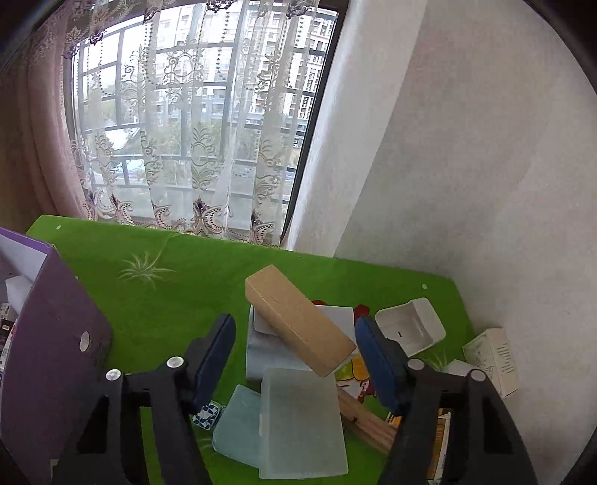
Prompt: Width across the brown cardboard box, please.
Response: 25mm

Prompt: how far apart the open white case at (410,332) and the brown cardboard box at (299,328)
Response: 190mm

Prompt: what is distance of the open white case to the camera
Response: 232mm

